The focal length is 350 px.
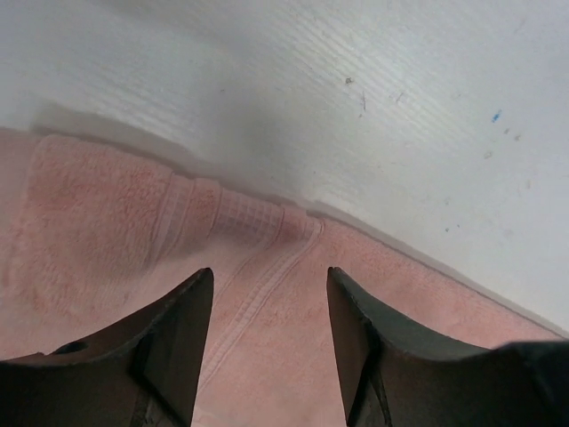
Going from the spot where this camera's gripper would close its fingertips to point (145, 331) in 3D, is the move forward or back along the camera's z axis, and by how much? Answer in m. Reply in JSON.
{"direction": "back", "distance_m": 0.066}

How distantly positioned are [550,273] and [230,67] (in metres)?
0.221

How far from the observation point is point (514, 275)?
209 millimetres

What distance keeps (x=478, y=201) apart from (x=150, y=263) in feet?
0.565

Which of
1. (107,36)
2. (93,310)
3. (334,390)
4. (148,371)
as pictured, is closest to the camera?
(148,371)

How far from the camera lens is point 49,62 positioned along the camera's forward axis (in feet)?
0.432

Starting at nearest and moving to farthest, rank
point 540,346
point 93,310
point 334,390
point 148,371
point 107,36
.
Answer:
point 540,346 → point 148,371 → point 107,36 → point 93,310 → point 334,390

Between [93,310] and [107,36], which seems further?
[93,310]

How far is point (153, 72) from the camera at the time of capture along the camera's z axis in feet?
0.451

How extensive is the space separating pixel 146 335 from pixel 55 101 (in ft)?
0.369

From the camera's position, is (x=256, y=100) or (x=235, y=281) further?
(x=235, y=281)

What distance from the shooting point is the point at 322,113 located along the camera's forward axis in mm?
152

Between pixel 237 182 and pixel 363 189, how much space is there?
0.201ft

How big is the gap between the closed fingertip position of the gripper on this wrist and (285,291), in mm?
50

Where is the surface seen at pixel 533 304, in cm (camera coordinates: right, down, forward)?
(15.9, 5.8, 22.3)

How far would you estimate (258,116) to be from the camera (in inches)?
5.91

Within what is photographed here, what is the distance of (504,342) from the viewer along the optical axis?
234mm

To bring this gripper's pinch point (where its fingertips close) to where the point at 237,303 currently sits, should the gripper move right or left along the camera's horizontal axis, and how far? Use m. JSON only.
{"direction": "left", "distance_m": 0.021}

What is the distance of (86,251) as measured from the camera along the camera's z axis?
0.537 feet

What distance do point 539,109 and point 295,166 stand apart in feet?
0.392

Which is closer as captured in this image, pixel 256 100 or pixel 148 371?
pixel 148 371

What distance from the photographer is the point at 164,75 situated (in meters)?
0.138

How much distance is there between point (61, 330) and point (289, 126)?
0.156 metres

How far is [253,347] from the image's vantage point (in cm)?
21.0

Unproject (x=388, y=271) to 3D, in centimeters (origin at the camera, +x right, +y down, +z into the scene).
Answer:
(5.6, 3.1, 19.6)

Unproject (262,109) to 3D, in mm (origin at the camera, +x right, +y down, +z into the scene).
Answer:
(-12, -46, 149)

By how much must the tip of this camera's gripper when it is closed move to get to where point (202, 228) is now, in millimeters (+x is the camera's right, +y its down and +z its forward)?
(-34, -19, 20)
